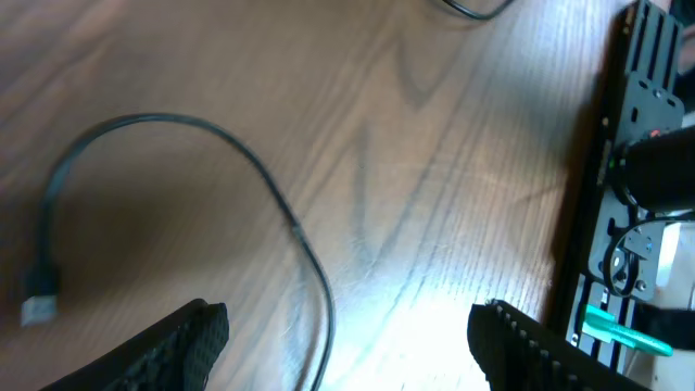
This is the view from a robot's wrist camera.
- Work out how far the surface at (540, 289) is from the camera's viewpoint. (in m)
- Somewhere near 0.291 metres.
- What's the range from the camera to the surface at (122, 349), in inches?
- That's 2.6 inches.
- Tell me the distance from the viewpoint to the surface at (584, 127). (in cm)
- Somewhere near 33.7 centimetres.
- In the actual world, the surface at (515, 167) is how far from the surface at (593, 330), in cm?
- Roughly 14.1 centimetres in a straight line.
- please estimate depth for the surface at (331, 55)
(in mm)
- About 279 millimetres.
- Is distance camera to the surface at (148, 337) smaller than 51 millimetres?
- no
